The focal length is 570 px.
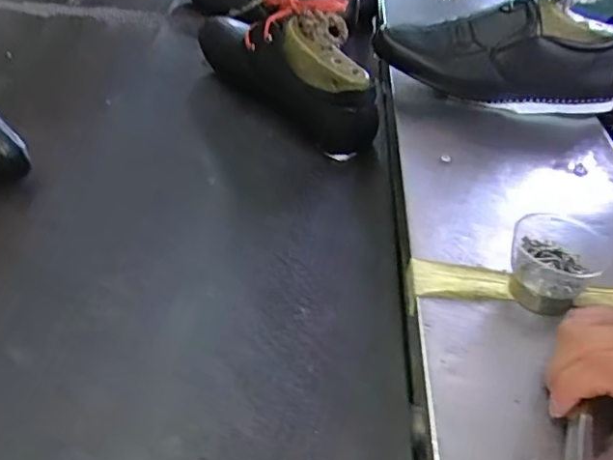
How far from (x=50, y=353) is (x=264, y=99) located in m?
0.338

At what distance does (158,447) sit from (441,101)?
0.436 m

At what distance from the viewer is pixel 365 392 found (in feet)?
1.261

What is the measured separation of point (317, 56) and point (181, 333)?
29.9 cm

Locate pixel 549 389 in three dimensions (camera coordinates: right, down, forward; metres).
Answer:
(0.145, 0.095, 0.331)

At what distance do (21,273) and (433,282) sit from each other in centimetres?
30.7

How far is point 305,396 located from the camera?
0.382 metres

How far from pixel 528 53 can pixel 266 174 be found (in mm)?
284

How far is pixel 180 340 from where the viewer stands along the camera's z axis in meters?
0.408

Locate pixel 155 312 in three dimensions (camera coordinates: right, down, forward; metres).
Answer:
(-0.111, 0.061, 0.423)

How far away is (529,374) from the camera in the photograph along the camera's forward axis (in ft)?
1.163

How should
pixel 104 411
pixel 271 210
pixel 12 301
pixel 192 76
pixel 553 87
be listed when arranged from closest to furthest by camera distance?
pixel 104 411 → pixel 12 301 → pixel 271 210 → pixel 553 87 → pixel 192 76

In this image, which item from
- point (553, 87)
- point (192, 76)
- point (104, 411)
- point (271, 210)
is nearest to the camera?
point (104, 411)

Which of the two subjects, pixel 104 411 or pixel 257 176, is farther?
pixel 257 176

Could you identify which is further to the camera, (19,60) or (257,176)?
(19,60)

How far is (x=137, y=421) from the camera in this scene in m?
0.361

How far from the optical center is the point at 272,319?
426mm

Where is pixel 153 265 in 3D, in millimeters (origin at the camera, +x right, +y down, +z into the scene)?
(-122, 28, 457)

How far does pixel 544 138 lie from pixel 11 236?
1.702 feet

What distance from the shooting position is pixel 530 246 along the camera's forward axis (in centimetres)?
39.9

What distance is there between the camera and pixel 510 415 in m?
0.333

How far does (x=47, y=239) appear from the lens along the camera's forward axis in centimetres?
46.4

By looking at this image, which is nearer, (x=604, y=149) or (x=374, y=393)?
(x=374, y=393)
